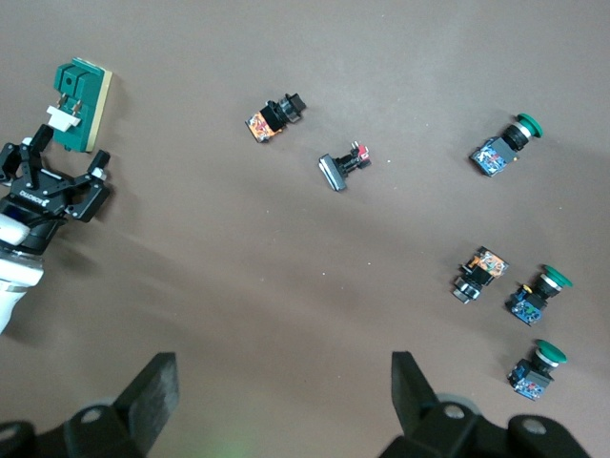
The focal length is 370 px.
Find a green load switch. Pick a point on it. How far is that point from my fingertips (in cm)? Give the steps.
Where the fingertips would meet: pixel (283, 364), depth ≈ 16.4 cm
Green load switch: pixel (81, 81), depth ≈ 47.9 cm
Forward = object depth - fingertip depth = 47.9 - 16.4 = 31.5 cm
Right of the fingertips ≈ -28.6 cm
Down from the fingertips ≈ -25.5 cm
Total distance = sqrt(forward^2 + right^2 + down^2) = sqrt(31.5^2 + (-28.6)^2 + (-25.5)^2) = 49.6 cm
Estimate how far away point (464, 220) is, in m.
0.50
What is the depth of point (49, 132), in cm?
52.0
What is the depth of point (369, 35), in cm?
46.5
